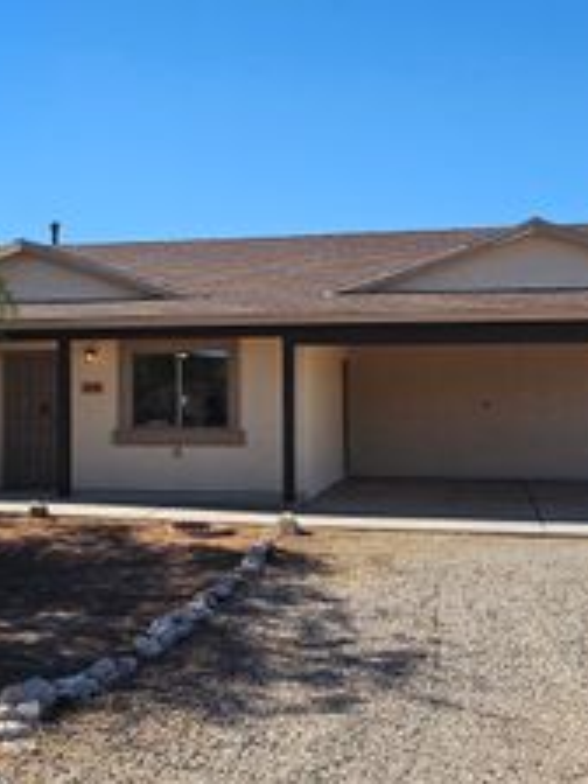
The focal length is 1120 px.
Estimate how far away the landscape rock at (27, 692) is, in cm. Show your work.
Edges: (0, 691), (58, 693)
True span ≈ 30.6 cm
Span in the image = √((58 - 0)² + (693 - 691)²) = 58 px
Depth = focal length · true span / span in the image = 1120 · 30.6 / 58 = 590.9 cm
